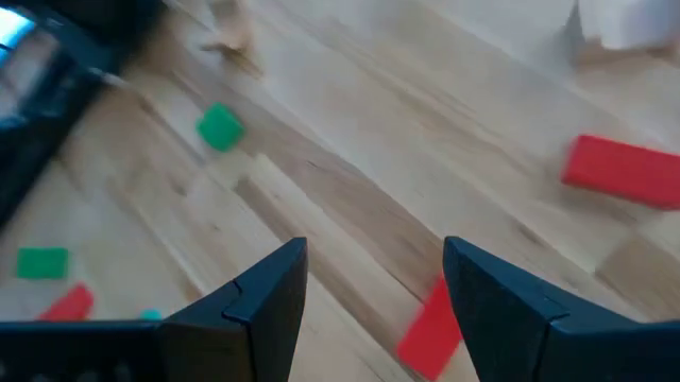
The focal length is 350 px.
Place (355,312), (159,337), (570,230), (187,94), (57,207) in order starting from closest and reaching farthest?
(159,337) < (570,230) < (355,312) < (187,94) < (57,207)

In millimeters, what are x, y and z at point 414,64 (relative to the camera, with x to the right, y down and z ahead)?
(55, -102, 274)

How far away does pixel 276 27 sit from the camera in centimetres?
32.4

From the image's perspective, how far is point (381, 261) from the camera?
0.858 ft

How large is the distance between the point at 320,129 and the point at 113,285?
26.5 centimetres

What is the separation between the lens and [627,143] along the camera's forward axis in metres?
0.221

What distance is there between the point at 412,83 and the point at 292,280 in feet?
0.744

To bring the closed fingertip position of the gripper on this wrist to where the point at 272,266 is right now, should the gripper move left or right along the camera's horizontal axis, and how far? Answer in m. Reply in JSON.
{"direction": "left", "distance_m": 0.028}

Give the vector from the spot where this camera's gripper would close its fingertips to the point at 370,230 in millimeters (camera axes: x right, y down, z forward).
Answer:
(8, 11, 159)

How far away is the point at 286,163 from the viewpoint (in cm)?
30.0

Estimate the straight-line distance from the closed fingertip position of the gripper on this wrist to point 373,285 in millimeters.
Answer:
161

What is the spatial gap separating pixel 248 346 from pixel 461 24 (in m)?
0.281

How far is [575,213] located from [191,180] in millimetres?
319

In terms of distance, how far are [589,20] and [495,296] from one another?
0.221m

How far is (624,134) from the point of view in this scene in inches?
8.74

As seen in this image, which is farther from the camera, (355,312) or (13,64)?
(13,64)

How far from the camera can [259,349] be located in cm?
6.5

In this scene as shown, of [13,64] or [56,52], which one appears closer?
[56,52]

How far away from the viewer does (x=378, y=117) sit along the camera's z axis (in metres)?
0.278

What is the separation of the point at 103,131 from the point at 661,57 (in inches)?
19.77

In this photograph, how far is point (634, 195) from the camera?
0.205m

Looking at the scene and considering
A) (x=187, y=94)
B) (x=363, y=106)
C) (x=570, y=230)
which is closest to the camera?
(x=570, y=230)

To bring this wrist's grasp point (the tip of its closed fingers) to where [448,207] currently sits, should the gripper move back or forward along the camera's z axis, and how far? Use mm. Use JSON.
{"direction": "forward", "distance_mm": 142}

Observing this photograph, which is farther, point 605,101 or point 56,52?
point 56,52

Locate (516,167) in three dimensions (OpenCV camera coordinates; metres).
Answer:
(0.119, -0.018, 0.240)

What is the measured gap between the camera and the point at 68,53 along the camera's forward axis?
0.376 metres

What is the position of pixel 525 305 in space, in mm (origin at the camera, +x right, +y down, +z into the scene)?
(34, 21, 65)
